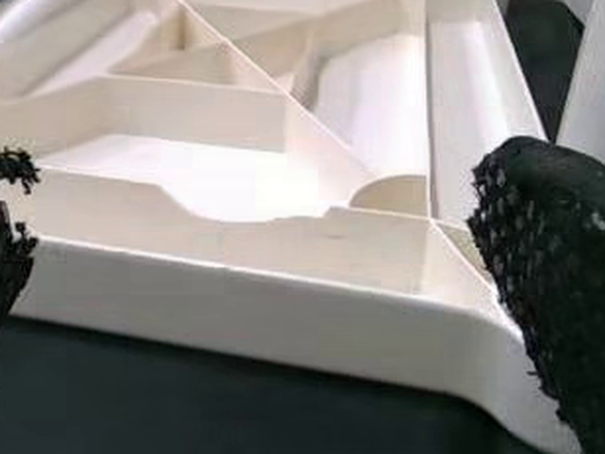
[request] For this image, determine the depth of point <164, 317>.
[reply] 0.260 metres
[request] I'd like to know how much farther point <191, 91> is than point <268, 289> from where the camera is.
[reply] 0.139 metres
[request] I need to know: is point <175, 6> nearer the camera than point <110, 120> is?
[reply] no
[request] Could you check which is nearer to the camera, point <112, 148> or point <444, 30>?
[reply] point <112, 148>
